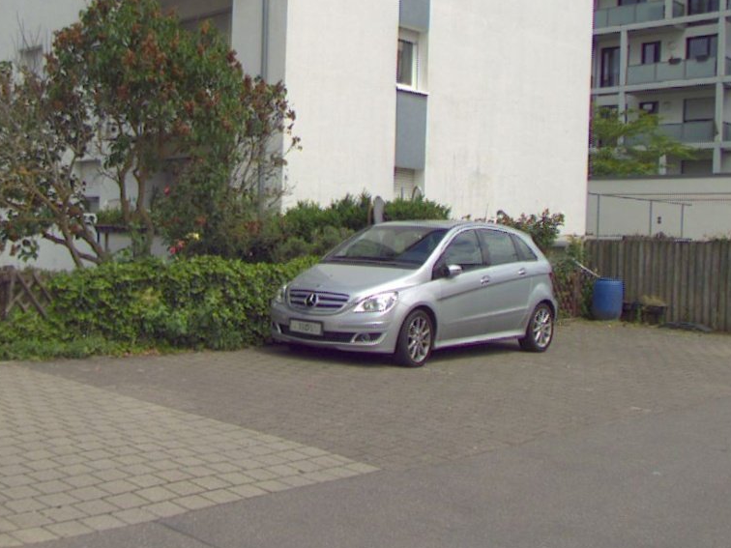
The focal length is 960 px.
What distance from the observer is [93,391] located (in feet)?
24.8

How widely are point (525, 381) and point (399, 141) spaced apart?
10129 mm

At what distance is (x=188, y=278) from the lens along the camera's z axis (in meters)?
10.6

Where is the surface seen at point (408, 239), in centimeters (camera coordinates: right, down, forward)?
(50, -43, 1265)

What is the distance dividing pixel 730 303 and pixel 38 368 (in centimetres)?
1275

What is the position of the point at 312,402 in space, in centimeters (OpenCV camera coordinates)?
(-44, 99, 775)

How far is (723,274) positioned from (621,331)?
3174 mm

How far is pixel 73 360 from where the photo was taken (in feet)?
29.3

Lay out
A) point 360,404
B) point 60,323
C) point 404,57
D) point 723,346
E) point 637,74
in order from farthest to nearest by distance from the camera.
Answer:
point 637,74, point 404,57, point 723,346, point 60,323, point 360,404

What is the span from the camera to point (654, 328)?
53.6ft

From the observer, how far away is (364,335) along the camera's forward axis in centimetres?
1029

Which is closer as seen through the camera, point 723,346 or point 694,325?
point 723,346

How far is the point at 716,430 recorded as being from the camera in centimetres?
790

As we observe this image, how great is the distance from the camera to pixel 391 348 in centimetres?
1047

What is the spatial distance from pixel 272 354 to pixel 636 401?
3.56 meters

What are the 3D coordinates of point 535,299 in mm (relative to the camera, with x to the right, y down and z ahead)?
(2017, 293, 12598)

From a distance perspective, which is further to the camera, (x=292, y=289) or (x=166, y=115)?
(x=292, y=289)

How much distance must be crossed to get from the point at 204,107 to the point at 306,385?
10.7 ft

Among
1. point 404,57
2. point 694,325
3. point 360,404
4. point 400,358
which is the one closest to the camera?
point 360,404

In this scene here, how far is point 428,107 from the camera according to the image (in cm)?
2004

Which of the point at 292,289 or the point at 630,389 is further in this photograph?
the point at 292,289

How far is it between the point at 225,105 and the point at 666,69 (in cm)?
4203

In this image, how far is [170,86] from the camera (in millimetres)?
10176
